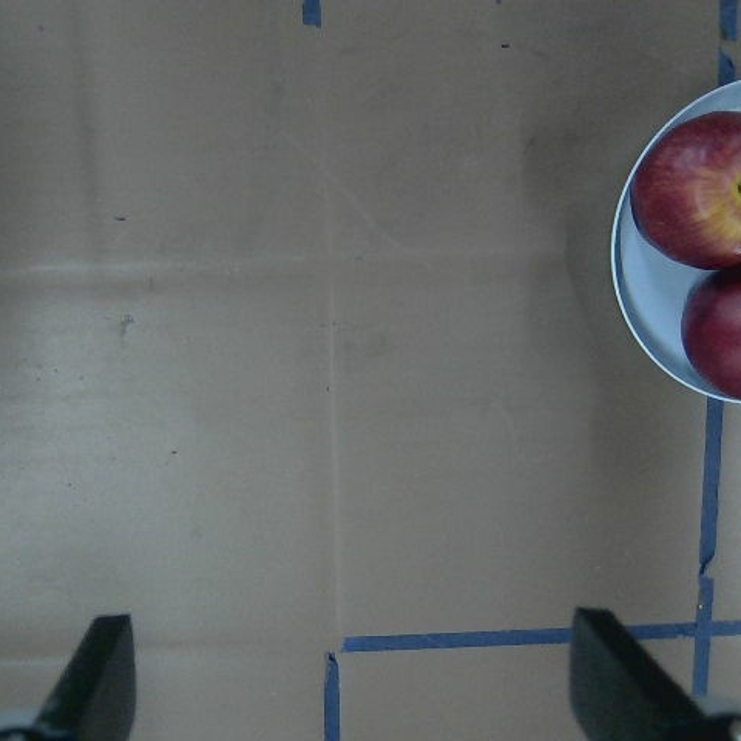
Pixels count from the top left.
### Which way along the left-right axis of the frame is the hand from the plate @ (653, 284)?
left

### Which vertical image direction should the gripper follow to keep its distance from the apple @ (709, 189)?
down

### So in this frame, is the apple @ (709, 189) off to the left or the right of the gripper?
right

